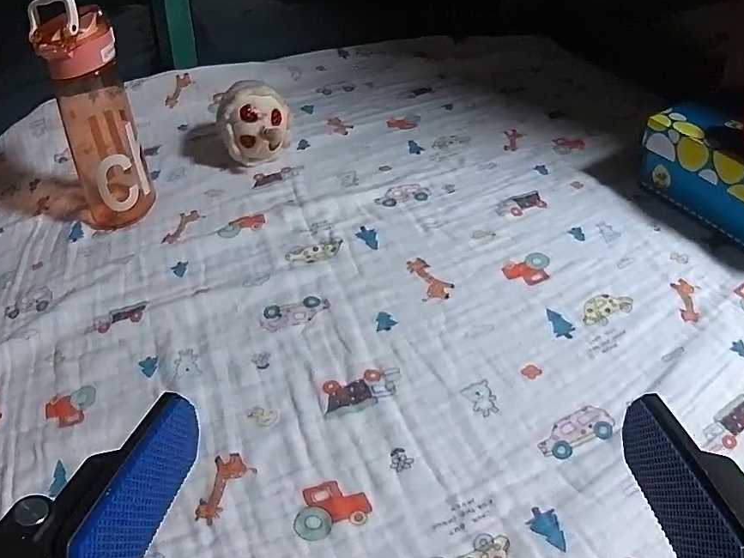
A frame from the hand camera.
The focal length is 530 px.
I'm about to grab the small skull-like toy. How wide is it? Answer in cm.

About 7.9 cm across.

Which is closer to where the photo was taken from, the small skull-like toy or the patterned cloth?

the patterned cloth

